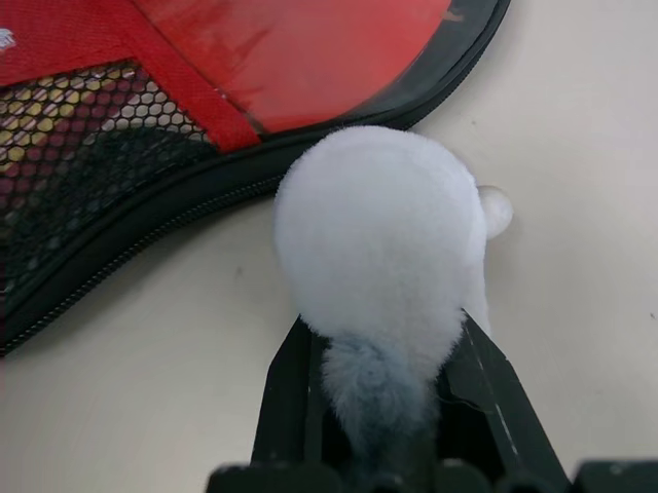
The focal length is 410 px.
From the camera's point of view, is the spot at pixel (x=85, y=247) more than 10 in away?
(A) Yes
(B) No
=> B
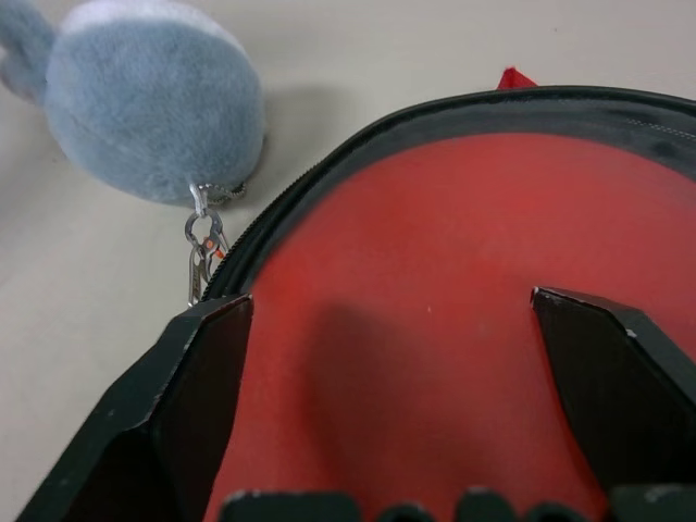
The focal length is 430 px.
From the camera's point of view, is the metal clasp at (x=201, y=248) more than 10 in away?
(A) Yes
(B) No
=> B
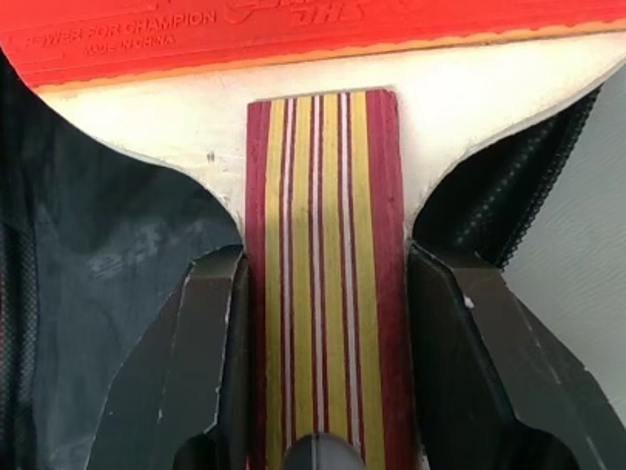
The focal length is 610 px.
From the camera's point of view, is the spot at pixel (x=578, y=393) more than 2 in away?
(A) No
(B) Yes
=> B
